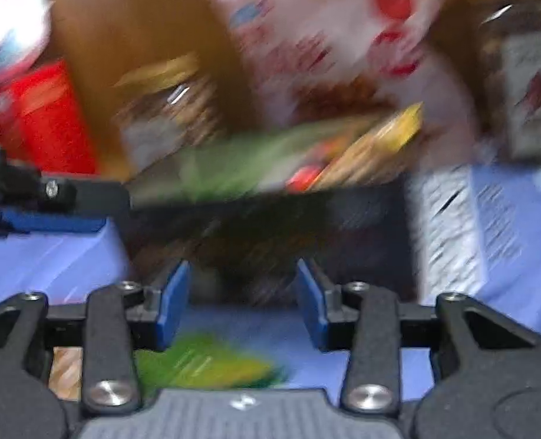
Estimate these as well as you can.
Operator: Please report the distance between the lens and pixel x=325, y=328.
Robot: Somewhere near 9.4 cm.
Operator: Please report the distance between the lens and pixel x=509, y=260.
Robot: Somewhere near 24.3 cm.
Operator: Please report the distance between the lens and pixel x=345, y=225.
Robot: Somewhere near 22.6 cm.
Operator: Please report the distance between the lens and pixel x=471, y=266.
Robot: Somewhere near 25.6 cm.
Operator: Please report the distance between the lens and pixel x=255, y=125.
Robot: Somewhere near 48.8 cm.
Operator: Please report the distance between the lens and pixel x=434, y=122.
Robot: Somewhere near 36.0 cm.
